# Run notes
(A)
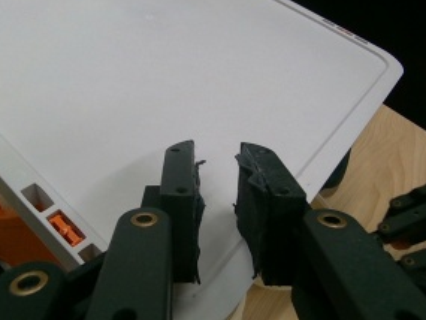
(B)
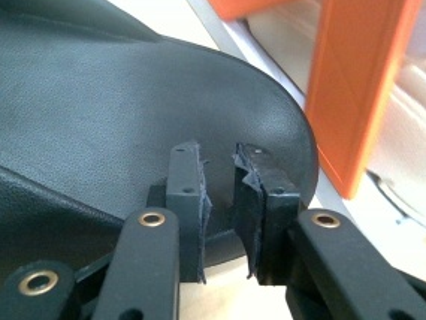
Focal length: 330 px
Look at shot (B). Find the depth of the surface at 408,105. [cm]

13.8 cm.

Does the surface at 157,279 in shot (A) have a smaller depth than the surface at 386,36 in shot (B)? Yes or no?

Yes.

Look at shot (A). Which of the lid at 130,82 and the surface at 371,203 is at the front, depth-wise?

The lid at 130,82.

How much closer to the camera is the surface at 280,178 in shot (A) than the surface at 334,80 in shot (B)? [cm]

4.9 cm.

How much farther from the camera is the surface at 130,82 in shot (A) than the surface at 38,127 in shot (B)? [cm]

3.0 cm.

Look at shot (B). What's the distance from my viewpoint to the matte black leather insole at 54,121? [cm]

11.5 cm.

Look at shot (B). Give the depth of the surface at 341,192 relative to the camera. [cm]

14.8 cm.

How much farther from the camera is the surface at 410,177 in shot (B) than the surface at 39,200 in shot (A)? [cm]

5.2 cm.

